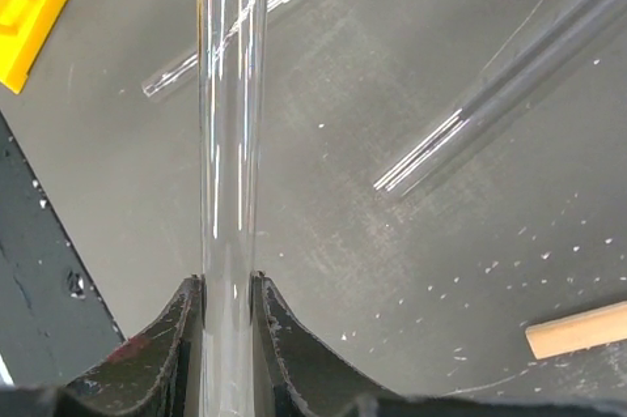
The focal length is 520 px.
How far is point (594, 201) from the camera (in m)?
0.21
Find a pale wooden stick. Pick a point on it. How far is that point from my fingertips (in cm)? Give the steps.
Where the fingertips would meet: at (230, 289), depth ≈ 14.9 cm
Pale wooden stick: at (597, 323), depth ≈ 20.3 cm
Forward = object depth - fingertip depth = 20.3 - 14.9 = 5.4 cm
Right of the fingertips ≈ 14.6 cm
Down from the fingertips ≈ 2.1 cm
Total distance = √(forward² + right² + down²) = √(5.4² + 14.6² + 2.1²) = 15.7 cm
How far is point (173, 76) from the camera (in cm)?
31.5
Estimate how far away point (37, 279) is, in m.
0.38
